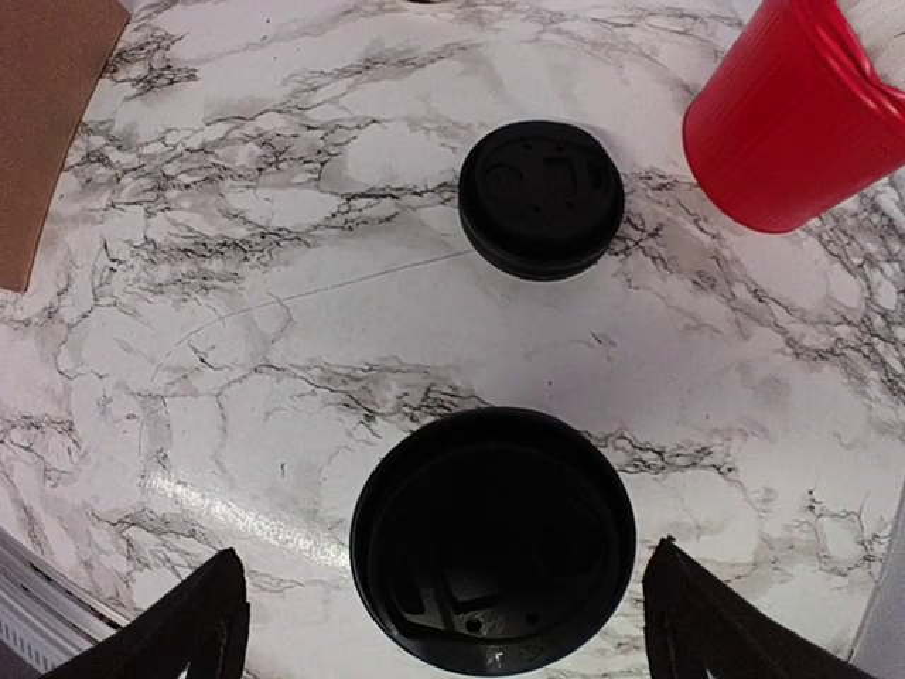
Prompt: A puck slides from the red cup horizontally toward the right border of the image. Will it go over the image's central vertical line?
Response: No

Prompt: To push the red cup off the nearer of the photo's left and right edges, which side of it do I poke, right or left?
Response: Left

